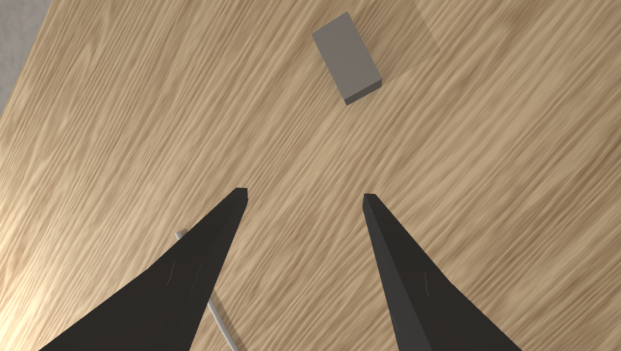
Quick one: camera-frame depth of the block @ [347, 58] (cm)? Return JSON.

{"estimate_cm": 19.8}

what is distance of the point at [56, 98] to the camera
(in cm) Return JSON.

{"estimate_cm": 30.1}

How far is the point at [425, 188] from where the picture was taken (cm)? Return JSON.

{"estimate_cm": 20.6}

